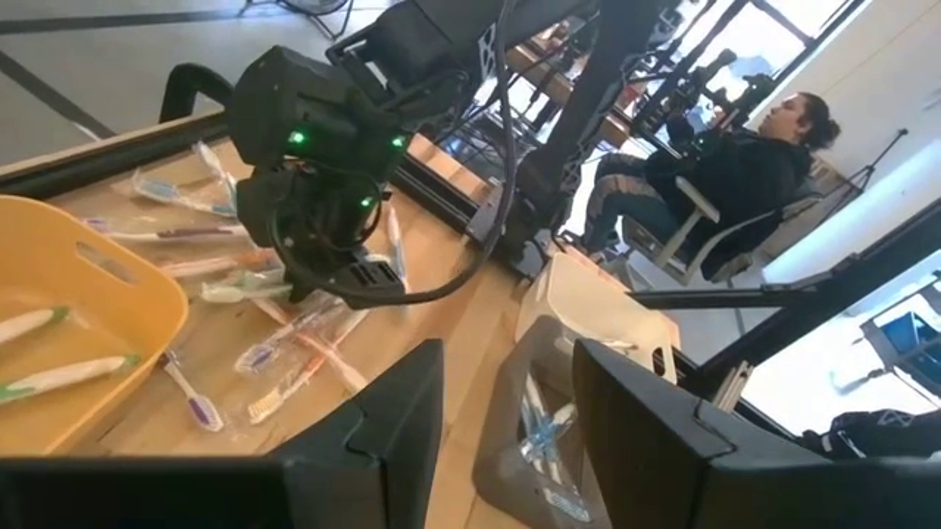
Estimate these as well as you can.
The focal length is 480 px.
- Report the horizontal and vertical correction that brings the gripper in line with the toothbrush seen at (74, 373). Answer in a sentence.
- Aligning the claw with the toothbrush seen at (74, 373) in the gripper's own frame takes 10.7in to the left and 4.5in down.
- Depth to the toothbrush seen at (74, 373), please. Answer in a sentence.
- In this image, the depth of the toothbrush seen at (74, 373) is roughly 12.1in.
